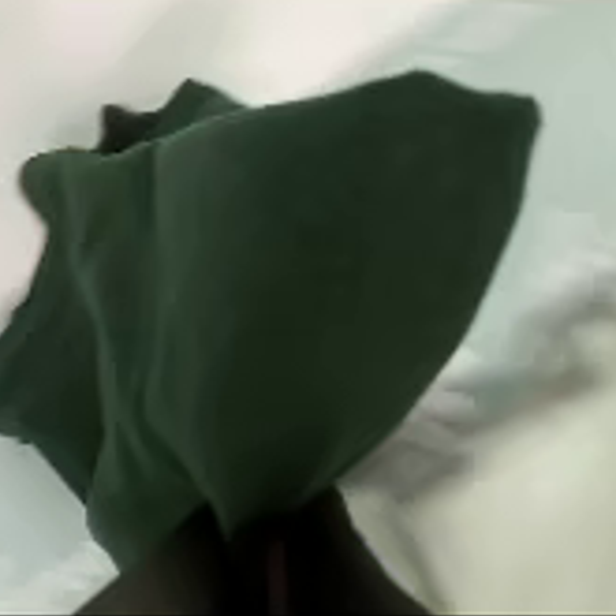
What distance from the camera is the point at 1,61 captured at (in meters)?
0.434

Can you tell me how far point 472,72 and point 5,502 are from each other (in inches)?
12.64

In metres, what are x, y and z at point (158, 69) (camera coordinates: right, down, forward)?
(-0.073, -0.117, 0.419)

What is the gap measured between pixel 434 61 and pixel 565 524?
21.2 centimetres

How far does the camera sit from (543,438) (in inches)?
14.85

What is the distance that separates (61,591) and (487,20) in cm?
35.5

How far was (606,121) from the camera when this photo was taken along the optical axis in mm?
386

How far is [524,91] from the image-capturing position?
0.389 meters

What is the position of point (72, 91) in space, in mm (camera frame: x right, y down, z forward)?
(-118, -109, 428)

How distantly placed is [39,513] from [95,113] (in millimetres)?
212

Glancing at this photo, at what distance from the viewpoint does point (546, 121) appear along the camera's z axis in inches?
15.35

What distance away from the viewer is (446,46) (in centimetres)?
39.4

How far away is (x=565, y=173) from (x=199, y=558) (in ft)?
0.957

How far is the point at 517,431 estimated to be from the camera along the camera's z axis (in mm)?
381

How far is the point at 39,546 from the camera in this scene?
1.471 feet

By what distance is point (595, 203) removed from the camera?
0.390 meters

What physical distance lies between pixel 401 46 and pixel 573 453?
195mm

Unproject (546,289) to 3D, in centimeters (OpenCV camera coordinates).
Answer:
(10.7, -0.8, 39.5)
